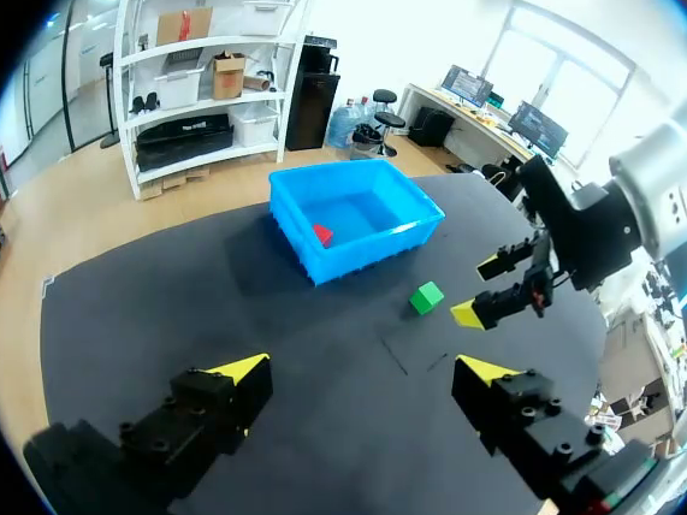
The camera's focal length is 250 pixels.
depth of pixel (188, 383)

Its depth is about 6.5 cm.

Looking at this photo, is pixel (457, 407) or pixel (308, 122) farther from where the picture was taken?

I think pixel (308, 122).

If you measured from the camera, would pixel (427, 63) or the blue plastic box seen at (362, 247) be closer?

Pretty sure it's the blue plastic box seen at (362, 247).

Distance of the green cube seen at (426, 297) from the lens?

The depth is 31.4 cm.

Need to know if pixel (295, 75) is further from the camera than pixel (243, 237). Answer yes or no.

yes

